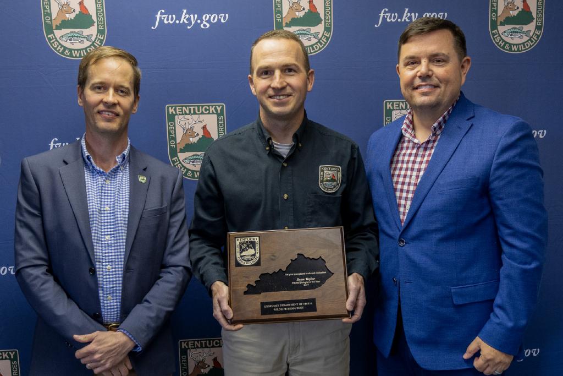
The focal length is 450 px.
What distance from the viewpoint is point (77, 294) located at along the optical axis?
1.66 metres

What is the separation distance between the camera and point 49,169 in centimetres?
167

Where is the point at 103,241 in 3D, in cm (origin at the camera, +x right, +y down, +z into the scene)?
(-67, 20, 169)

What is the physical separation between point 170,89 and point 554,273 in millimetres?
2244

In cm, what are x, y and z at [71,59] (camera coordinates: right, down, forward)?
(-103, -63, 219)

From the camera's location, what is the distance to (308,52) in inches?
88.4

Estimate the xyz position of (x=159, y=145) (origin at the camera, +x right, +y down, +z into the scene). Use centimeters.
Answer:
(-62, -21, 226)

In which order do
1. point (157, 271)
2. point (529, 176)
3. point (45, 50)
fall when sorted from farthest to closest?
point (45, 50) > point (157, 271) > point (529, 176)

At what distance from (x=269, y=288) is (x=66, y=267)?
760 millimetres

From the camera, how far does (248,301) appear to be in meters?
1.57

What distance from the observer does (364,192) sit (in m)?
1.82

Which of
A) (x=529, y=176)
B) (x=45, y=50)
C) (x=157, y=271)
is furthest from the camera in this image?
(x=45, y=50)

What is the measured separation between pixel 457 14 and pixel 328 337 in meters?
1.72

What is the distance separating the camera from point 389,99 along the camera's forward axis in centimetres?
231

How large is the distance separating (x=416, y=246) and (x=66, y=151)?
1.37 meters

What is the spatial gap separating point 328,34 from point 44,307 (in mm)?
1738

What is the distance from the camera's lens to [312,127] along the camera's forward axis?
1875 mm

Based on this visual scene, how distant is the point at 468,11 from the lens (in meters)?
2.29

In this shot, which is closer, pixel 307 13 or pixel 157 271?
pixel 157 271

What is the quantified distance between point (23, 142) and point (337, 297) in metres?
1.71

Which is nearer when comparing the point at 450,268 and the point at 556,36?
the point at 450,268

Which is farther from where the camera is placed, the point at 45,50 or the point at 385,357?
the point at 45,50

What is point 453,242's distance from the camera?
5.16 ft
